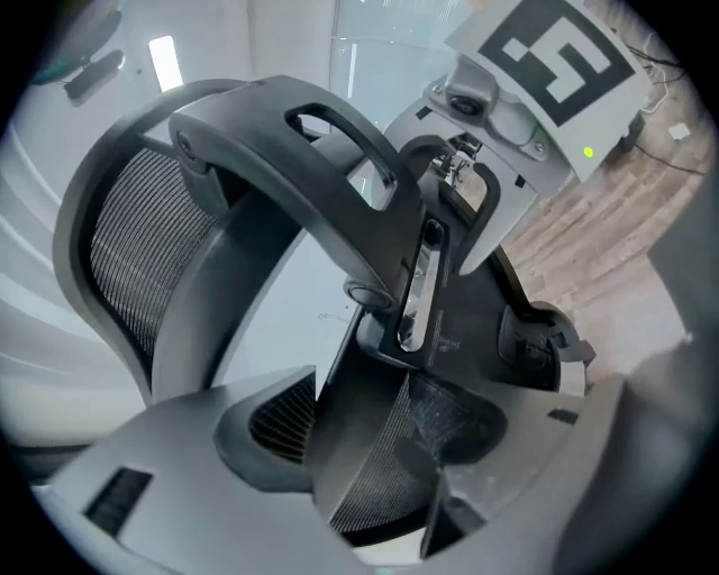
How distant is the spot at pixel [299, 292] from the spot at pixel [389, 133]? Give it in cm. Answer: 179.2 centimetres
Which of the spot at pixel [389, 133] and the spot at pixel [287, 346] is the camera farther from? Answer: The spot at pixel [287, 346]
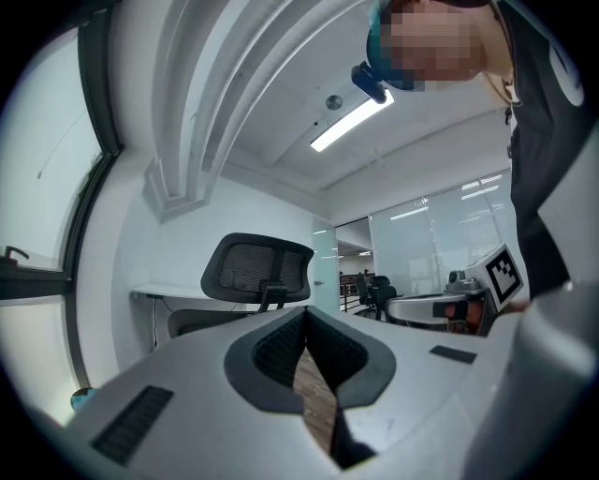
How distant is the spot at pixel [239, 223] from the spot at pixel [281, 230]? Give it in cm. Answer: 78.0 centimetres
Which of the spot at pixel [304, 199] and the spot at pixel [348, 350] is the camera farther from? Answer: The spot at pixel [304, 199]
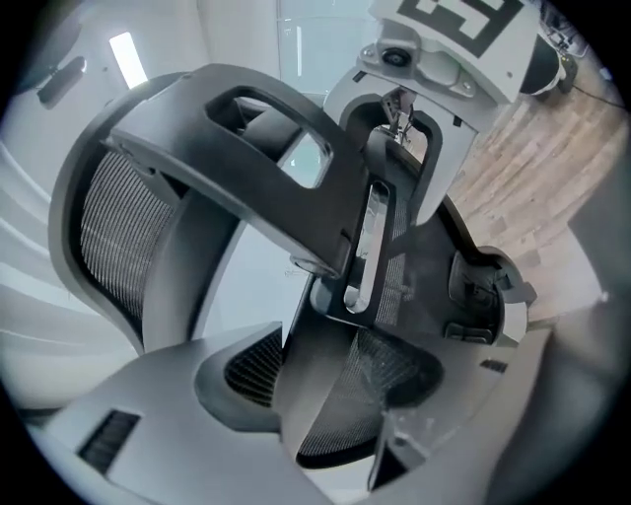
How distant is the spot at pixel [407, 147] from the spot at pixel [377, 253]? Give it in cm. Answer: 392.0 centimetres
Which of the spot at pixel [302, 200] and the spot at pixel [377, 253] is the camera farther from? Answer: The spot at pixel [377, 253]
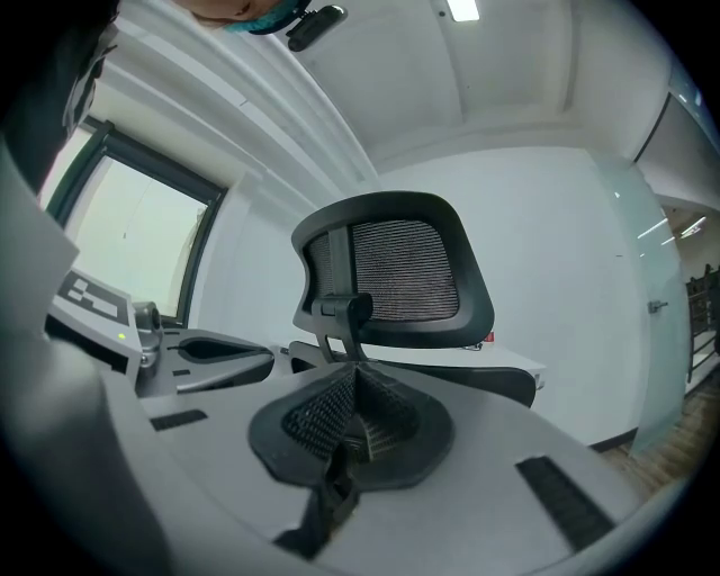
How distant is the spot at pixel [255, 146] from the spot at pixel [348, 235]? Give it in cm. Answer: 120.8 centimetres
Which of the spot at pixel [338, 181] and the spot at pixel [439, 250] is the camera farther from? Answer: The spot at pixel [338, 181]
